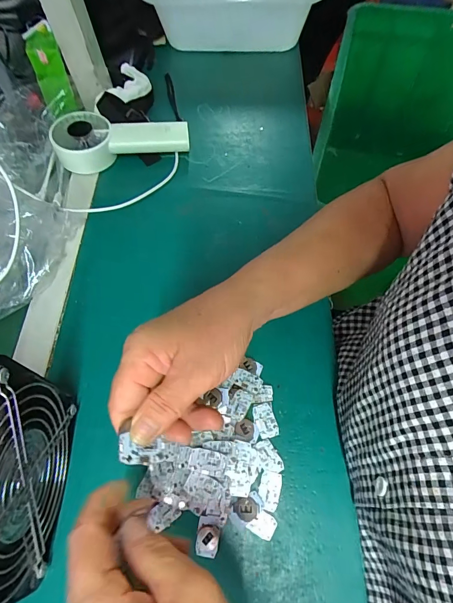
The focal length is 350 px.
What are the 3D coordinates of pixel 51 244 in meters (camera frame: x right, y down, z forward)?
(-0.204, -0.066, 0.407)

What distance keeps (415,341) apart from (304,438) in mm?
158

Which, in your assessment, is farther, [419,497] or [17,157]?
[17,157]

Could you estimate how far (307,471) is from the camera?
1.029ft

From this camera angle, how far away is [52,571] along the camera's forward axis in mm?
294

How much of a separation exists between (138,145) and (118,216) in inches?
4.16

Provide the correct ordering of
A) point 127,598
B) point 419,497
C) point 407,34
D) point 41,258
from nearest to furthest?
point 127,598 → point 419,497 → point 41,258 → point 407,34

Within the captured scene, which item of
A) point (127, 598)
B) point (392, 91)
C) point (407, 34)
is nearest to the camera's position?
point (127, 598)

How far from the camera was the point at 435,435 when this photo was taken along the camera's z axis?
204mm

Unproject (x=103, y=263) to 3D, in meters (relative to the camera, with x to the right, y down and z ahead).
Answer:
(-0.150, -0.046, 0.425)

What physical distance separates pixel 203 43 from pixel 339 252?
0.519m

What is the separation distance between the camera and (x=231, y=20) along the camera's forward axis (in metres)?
0.550

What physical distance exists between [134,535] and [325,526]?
0.179 meters

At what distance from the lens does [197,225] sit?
44.4 cm

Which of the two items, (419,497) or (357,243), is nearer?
(419,497)

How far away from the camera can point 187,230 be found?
44.5 cm

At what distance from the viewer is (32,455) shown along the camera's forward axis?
26.6cm

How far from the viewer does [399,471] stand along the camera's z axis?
22.7 cm

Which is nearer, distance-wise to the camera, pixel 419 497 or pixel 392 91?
pixel 419 497

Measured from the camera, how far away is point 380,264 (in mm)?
323

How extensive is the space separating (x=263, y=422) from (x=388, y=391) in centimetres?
12.8

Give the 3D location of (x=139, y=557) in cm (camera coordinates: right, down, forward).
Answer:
(-4.5, 13.2, 18.0)

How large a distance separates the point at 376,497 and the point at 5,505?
0.834ft
